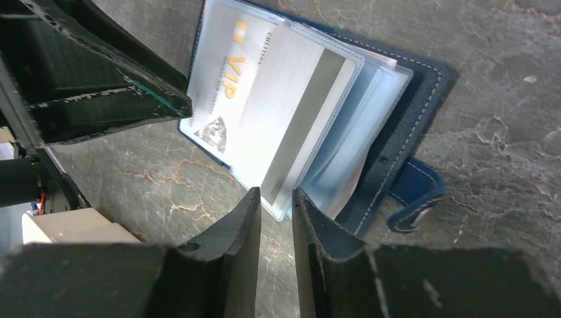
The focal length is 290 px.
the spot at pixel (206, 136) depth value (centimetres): 19.6
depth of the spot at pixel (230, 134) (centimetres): 18.1
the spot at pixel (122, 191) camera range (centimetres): 29.4
